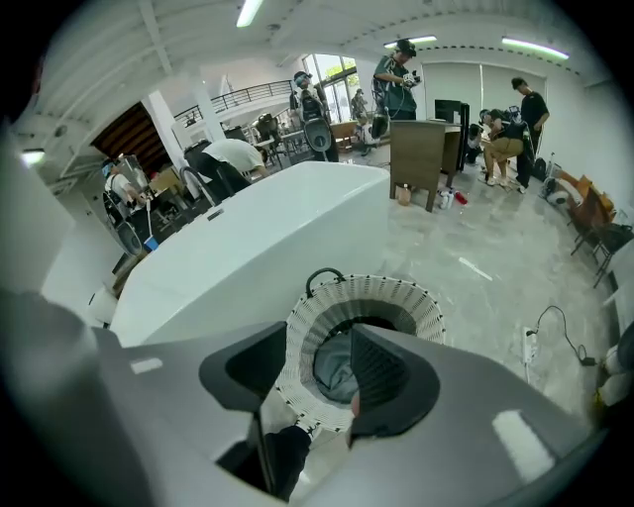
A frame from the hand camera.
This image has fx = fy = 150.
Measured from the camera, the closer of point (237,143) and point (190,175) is point (237,143).
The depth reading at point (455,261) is 79.6 centimeters.
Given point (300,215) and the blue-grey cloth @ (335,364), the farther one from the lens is point (300,215).
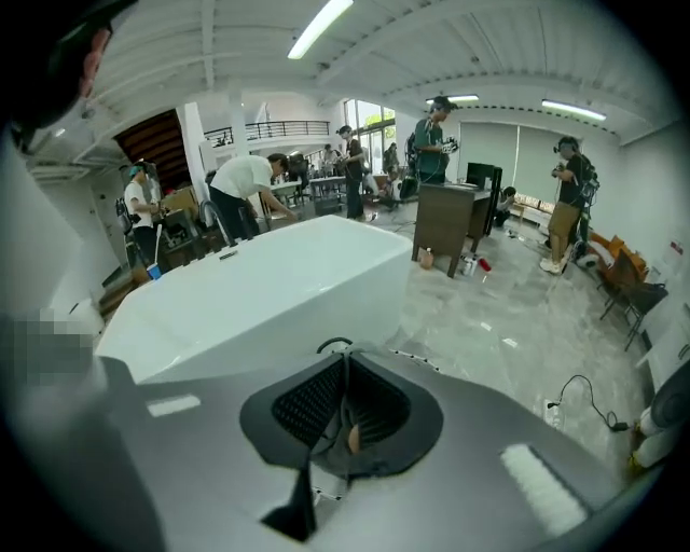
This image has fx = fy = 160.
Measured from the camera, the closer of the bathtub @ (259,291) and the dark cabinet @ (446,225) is the bathtub.
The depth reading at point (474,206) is 147.3 centimeters.
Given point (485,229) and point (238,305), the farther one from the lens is point (485,229).
